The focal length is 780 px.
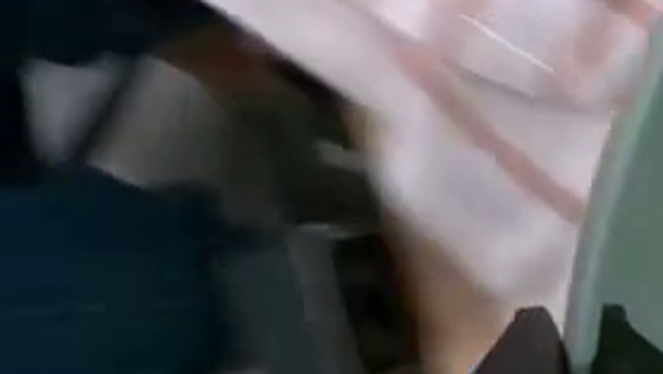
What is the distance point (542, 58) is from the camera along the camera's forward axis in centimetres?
19.1

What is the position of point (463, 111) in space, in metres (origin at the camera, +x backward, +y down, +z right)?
(-0.200, -0.020, 0.034)

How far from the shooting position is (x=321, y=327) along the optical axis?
185mm

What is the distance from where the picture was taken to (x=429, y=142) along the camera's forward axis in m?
0.202

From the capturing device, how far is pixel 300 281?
186 mm

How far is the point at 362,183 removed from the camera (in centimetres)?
21.6

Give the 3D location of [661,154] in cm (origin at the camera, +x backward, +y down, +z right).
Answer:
(-10.7, -0.5, 4.8)

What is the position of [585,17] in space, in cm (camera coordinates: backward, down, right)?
(-18.9, -4.3, 6.4)

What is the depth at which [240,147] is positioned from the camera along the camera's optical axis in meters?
0.219

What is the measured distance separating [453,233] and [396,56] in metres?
0.049

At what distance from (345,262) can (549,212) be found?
55 millimetres

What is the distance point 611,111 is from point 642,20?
0.079ft

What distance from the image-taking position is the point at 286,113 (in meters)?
0.221

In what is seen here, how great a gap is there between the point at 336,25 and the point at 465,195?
0.058 meters

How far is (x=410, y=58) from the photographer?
20.4cm

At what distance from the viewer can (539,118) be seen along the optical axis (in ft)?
0.640
